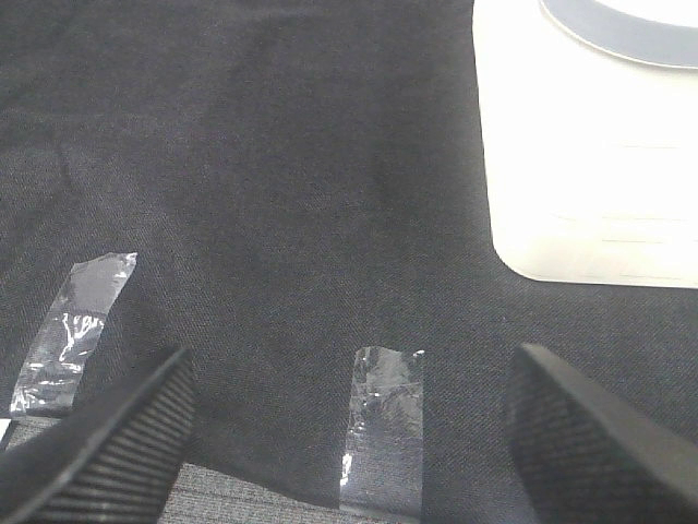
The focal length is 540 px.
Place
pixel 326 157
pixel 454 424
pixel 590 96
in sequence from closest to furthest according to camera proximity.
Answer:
pixel 590 96 → pixel 454 424 → pixel 326 157

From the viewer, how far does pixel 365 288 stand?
1.241 ft

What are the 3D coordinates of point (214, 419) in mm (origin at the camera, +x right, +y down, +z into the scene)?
(-82, 107, 332)

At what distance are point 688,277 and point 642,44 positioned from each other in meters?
0.21

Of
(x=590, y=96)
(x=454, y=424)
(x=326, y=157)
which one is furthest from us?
(x=326, y=157)

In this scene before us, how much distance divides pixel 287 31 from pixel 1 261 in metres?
0.32

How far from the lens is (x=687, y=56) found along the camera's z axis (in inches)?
8.29

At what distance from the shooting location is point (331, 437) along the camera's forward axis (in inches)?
12.79

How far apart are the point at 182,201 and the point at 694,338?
369 millimetres

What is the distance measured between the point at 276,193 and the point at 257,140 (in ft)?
0.20

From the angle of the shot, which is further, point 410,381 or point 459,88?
point 459,88

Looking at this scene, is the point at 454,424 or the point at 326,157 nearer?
the point at 454,424

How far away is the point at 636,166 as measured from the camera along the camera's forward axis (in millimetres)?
273

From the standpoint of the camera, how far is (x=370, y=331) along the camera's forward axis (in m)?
0.36

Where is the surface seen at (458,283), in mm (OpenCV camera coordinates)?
(76, 28, 379)

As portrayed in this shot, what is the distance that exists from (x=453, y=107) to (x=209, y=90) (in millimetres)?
216

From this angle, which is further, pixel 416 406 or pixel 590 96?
pixel 416 406

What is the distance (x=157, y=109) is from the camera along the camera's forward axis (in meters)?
0.48

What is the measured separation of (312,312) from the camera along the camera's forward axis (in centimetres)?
36.9

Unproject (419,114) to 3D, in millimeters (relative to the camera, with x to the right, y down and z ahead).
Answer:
(60, -111, 469)

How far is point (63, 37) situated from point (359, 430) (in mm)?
469

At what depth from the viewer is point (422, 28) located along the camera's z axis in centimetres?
53.0

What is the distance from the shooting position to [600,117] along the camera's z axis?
250 mm
